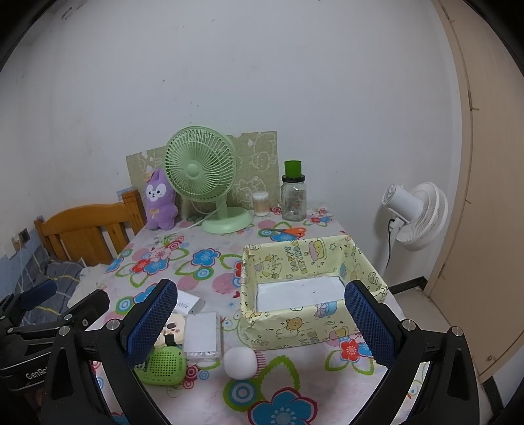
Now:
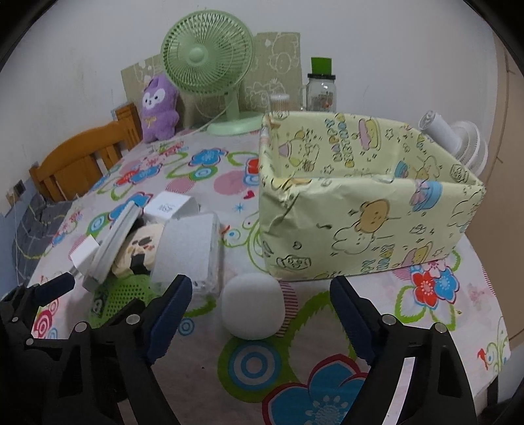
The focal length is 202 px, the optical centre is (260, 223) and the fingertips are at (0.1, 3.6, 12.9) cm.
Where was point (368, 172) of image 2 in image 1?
[318, 273]
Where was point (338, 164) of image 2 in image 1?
[296, 272]
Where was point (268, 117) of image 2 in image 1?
[246, 249]
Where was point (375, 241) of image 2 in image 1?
[300, 332]
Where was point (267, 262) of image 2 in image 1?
[247, 341]
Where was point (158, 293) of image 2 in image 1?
[185, 357]
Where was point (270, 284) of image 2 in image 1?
[248, 353]
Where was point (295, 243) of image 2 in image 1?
[258, 335]
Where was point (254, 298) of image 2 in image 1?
[241, 359]
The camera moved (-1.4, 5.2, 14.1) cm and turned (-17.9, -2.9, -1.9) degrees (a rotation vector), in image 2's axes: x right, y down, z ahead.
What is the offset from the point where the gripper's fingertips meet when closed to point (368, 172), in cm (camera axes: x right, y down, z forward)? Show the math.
Match in image 1: (318, 273)
Lens distortion: too large to triangulate
Depth by eye ≈ 23.9 cm
Right of the camera ≈ 14.6 cm
Down from the camera ≈ -6.9 cm
Offset = (right, down, depth) − fingertips = (14.6, -6.9, 23.9) − (0.1, 3.6, 12.9) = (14.5, -10.5, 11.0) cm
Would the fingertips close on that exact spot? no
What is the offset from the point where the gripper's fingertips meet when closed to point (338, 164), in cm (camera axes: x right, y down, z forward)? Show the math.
Match in image 1: (296, 272)
Lens distortion: too large to triangulate
Depth by eye ≈ 23.3 cm
Right of the camera ≈ 9.8 cm
Down from the camera ≈ -7.5 cm
Offset = (right, down, depth) − fingertips = (9.8, -7.5, 23.3) − (0.1, 3.6, 12.9) = (9.7, -11.1, 10.4) cm
Would the fingertips close on that exact spot? no
